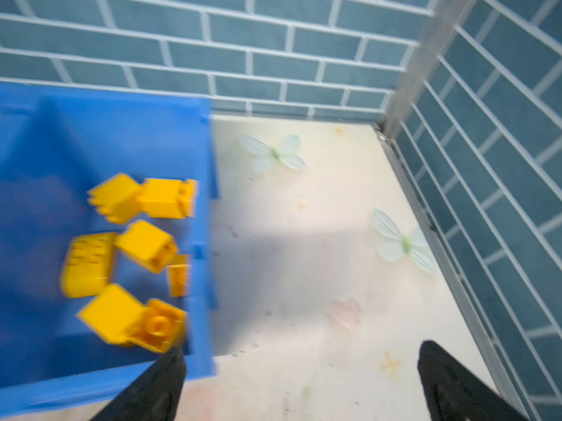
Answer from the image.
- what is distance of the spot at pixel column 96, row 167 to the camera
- approximately 29.2 cm
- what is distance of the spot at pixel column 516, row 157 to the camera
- approximately 29.1 cm
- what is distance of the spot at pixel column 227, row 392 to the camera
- approximately 21.9 cm
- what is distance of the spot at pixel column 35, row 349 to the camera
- approximately 20.2 cm
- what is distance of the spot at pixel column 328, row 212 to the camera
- approximately 35.4 cm
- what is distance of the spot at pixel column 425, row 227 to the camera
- approximately 37.0 cm
